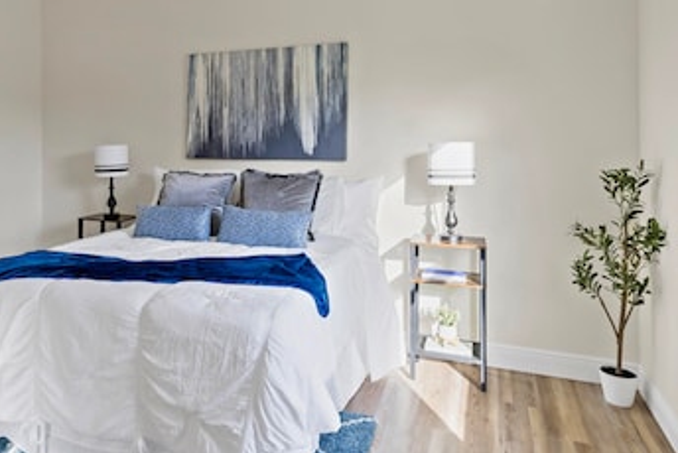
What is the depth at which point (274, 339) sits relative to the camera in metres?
1.92

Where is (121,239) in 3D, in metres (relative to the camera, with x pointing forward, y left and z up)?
(3.25, 1.34, -0.08)

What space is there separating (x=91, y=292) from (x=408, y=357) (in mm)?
1971

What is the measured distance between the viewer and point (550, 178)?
11.3ft

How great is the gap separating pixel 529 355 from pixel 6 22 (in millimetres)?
4422

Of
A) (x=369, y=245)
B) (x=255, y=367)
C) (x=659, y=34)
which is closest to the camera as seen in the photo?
(x=255, y=367)

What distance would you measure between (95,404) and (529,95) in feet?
9.24

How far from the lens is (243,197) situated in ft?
11.5

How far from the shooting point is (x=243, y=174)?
363cm

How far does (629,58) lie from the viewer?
3.28 m

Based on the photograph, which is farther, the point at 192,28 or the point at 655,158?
the point at 192,28

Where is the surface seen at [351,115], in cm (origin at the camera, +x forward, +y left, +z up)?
(367, -6, 74)

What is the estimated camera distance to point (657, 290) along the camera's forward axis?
10.3 ft

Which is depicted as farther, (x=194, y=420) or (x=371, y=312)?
(x=371, y=312)

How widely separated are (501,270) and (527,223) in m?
0.32

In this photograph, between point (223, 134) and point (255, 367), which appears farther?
point (223, 134)

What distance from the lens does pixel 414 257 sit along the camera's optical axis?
337 cm

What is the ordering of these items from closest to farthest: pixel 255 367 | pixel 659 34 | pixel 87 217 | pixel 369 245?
pixel 255 367
pixel 659 34
pixel 369 245
pixel 87 217

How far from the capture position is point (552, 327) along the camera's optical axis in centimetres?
356

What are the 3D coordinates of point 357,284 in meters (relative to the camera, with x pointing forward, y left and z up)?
(3.00, -0.07, -0.29)

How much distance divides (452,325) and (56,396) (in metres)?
2.28

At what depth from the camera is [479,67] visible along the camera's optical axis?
345 cm

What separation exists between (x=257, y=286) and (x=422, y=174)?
5.45 ft
